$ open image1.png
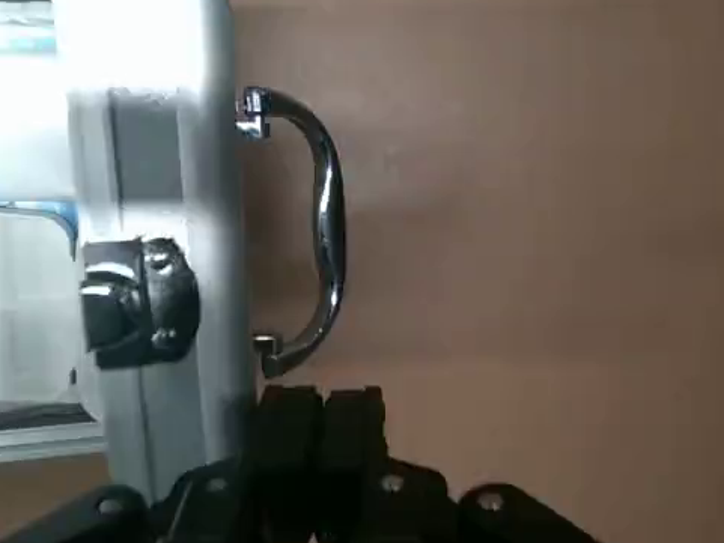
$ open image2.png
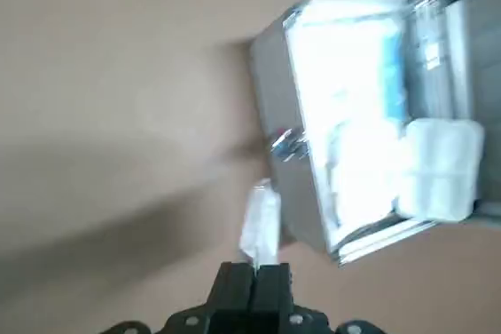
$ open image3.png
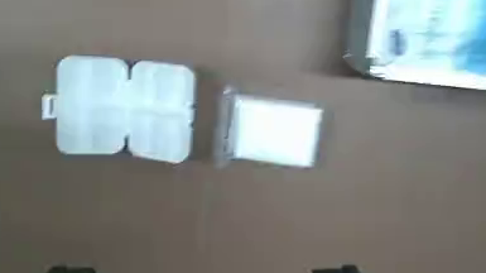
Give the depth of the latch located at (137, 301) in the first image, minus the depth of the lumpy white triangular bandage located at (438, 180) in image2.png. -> -24.2 centimetres
